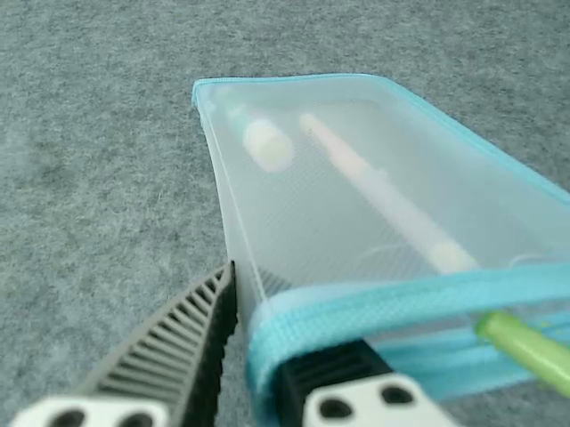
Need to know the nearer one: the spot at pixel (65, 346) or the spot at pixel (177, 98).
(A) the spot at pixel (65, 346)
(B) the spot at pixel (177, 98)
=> A
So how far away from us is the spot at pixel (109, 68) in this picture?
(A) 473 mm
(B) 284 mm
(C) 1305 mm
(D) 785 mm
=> B
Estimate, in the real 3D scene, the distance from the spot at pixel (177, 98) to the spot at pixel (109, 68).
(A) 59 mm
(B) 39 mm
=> A
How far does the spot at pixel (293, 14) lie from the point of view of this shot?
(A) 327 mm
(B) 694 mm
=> A
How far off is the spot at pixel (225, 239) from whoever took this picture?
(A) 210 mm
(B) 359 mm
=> A
